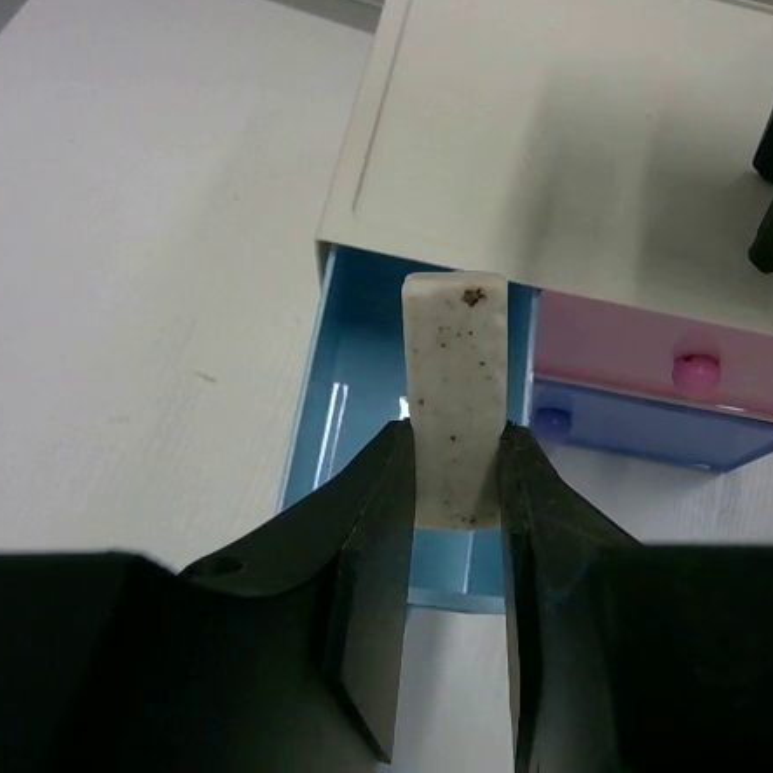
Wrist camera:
For the speckled eraser to get to the round knob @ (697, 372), it must be dragged across the image to the right.
To bring the pink drawer @ (623, 349) to the horizontal middle of the image, push it to the left.
the speckled eraser is the destination; in depth from the camera, the round knob goes closer
the pink drawer @ (623, 349) is the destination; in depth from the camera, the speckled eraser goes farther
